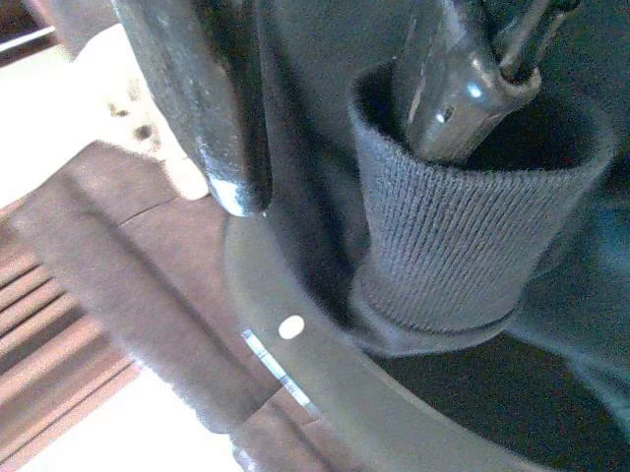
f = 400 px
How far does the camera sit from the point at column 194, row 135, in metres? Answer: 0.067 metres
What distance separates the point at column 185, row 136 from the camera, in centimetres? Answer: 6.9 centimetres
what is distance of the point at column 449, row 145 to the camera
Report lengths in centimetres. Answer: 6.1 centimetres
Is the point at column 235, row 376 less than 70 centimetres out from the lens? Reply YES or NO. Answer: NO
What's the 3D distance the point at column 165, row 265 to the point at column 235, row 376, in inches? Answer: 11.3 inches
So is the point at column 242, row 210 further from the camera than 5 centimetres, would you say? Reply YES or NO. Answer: YES
